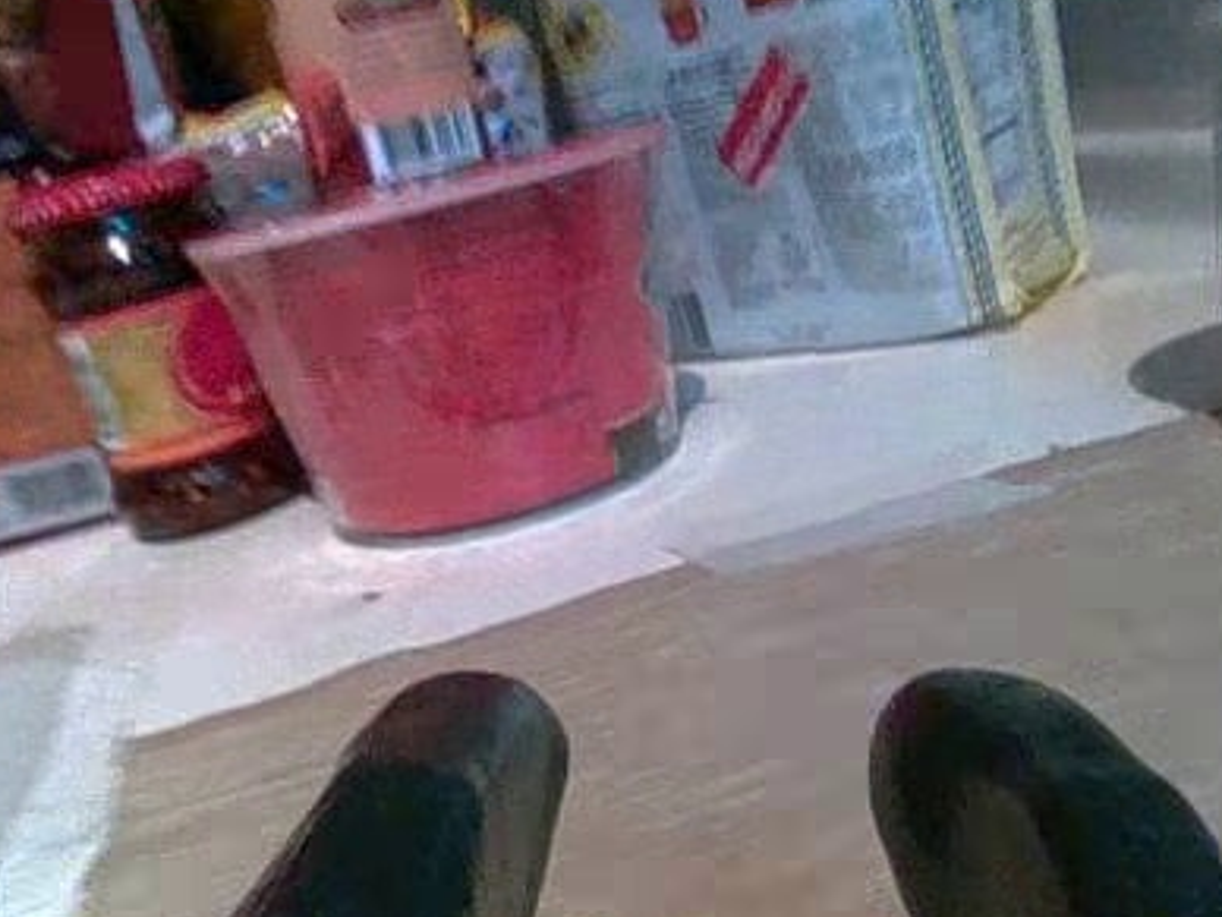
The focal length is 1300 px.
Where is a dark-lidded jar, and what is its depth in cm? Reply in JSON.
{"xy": [190, 436], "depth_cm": 38.3}
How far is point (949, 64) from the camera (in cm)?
35.5
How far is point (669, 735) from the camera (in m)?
0.202
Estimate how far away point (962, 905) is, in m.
0.088
